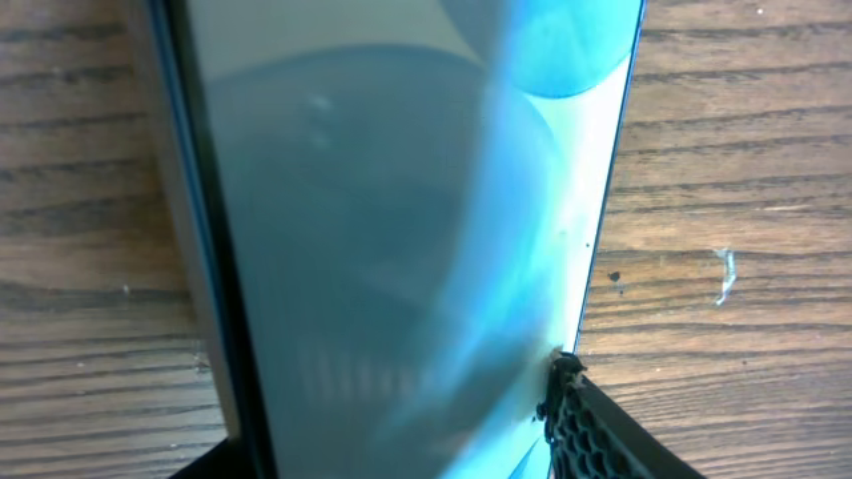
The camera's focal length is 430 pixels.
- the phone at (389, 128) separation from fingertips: 59 millimeters
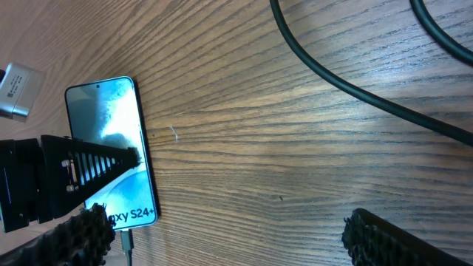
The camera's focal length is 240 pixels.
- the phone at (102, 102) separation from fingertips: 222 millimeters
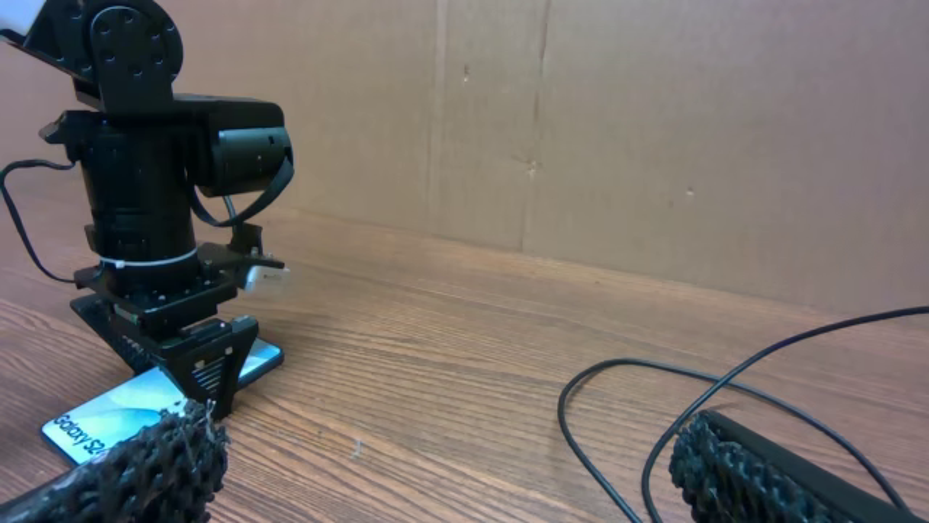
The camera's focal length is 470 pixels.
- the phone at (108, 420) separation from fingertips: 351 millimeters
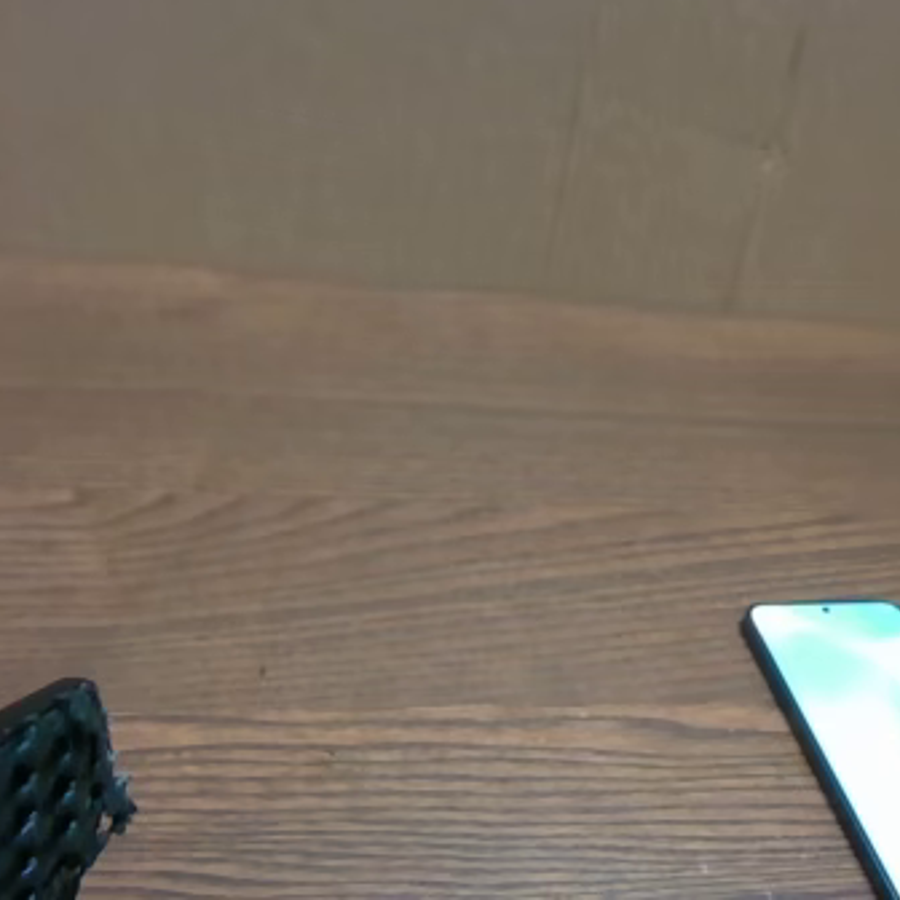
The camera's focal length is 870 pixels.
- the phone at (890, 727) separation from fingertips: 273 millimeters
